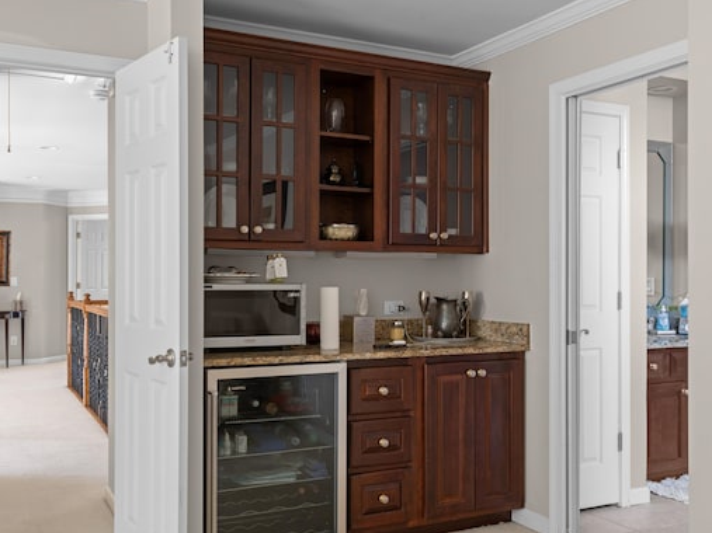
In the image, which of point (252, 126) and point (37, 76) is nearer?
point (252, 126)

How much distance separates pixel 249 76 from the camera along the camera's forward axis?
3503 mm

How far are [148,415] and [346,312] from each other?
4.80 feet

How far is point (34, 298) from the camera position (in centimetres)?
1097

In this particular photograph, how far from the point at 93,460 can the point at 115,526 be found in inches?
83.9

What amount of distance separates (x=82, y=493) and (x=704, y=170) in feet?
12.7

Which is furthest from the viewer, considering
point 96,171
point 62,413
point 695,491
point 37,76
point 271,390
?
point 96,171

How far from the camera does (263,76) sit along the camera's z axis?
11.6 ft

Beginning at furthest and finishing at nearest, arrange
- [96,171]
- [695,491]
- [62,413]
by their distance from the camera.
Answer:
[96,171], [62,413], [695,491]

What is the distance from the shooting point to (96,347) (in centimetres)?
673

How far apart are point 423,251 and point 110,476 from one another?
2.21 metres

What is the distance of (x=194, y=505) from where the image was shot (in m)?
3.03

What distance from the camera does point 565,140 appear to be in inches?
147

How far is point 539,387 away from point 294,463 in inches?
53.2

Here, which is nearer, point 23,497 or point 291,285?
point 291,285

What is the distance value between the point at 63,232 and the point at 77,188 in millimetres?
814

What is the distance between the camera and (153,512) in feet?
9.61

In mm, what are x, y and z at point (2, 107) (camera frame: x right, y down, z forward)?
(-2797, -1260, 5885)

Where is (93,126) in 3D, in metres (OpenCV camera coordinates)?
(-2.34, -1.25, 6.64)

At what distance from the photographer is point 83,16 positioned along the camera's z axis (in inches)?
130

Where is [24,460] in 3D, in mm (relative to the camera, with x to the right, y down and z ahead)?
(-2339, 1373, 5227)

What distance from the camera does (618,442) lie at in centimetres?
417

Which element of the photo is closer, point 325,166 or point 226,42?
point 226,42
